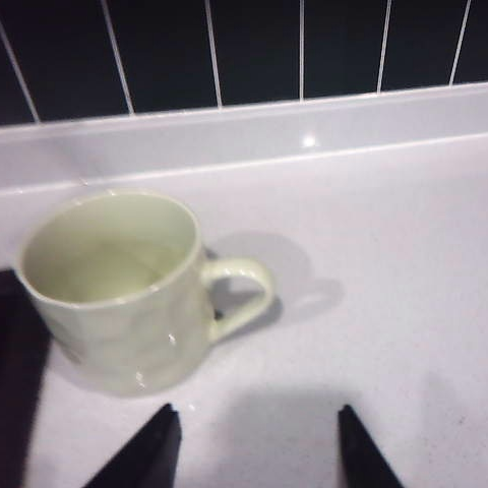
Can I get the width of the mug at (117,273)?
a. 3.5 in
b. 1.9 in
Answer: a. 3.5 in
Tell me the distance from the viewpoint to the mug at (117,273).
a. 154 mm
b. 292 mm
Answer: b. 292 mm
